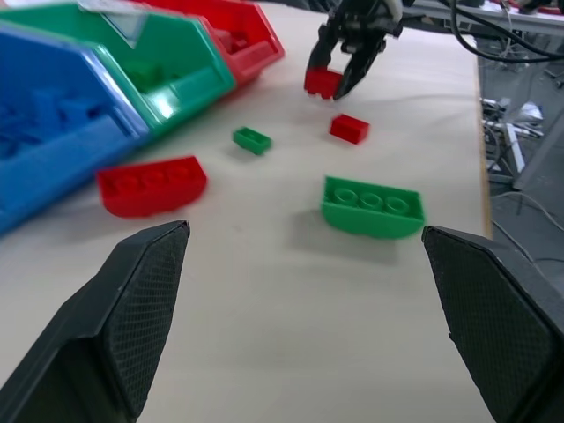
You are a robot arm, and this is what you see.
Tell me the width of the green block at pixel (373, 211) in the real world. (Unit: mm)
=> I'd say 33 millimeters.
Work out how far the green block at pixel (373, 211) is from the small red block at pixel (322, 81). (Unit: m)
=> I get 0.208 meters.
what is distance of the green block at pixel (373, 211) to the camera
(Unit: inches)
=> It's about 8.3 inches away.
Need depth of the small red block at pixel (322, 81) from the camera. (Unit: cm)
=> Its depth is about 36.4 centimeters.
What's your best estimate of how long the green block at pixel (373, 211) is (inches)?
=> That's around 2.4 inches.
